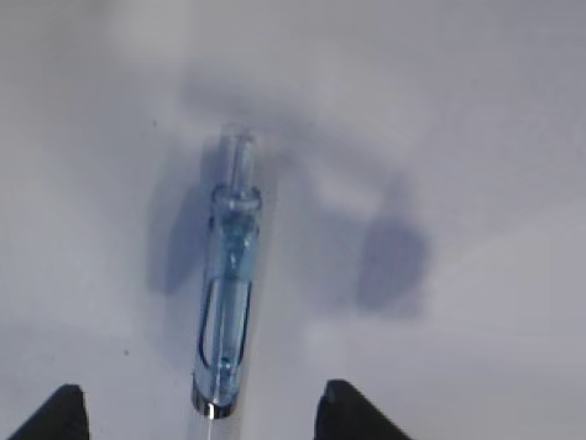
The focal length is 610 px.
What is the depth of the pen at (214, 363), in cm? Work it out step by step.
Actual size ≈ 1.1 cm
Edge pixels: (194, 361), (242, 366)
Size in the image = sqrt((242 - 194)^2 + (366 - 361)^2) = 48 px
Depth = focal length * actual size / size in the image = 610 * 1.1 / 48 = 14.0 cm
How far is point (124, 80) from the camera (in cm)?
13.1
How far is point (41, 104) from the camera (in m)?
0.134
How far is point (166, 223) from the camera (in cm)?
14.0
